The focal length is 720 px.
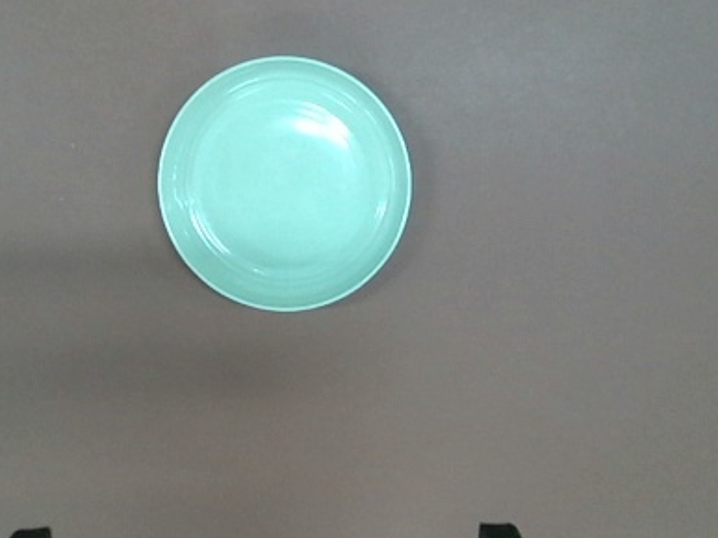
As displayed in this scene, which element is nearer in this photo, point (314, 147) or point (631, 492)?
point (314, 147)

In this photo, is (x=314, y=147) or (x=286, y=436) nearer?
(x=314, y=147)

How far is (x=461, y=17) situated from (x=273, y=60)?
0.150 m

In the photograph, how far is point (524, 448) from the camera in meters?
0.624

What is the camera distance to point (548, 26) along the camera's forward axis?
0.567 meters

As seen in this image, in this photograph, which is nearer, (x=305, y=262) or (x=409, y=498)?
(x=305, y=262)

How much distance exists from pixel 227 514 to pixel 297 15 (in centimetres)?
42.9

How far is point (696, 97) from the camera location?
1.894ft

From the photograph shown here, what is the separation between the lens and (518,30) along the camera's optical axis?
1.862 feet

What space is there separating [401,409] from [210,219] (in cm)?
22.7

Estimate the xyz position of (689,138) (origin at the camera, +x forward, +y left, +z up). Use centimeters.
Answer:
(58.2, -26.0, 10.3)

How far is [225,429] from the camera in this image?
0.618 meters

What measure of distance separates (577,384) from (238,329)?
0.951 ft

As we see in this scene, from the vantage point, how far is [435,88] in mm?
574

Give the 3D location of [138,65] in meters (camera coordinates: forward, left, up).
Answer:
(0.568, 0.178, 0.163)

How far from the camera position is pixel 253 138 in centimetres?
57.5

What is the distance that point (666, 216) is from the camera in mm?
593

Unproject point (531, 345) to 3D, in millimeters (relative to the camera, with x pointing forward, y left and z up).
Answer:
(609, -143, -64)

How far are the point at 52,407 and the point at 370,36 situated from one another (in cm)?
41.4

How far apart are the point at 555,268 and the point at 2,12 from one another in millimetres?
493

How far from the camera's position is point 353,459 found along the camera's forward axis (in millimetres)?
623
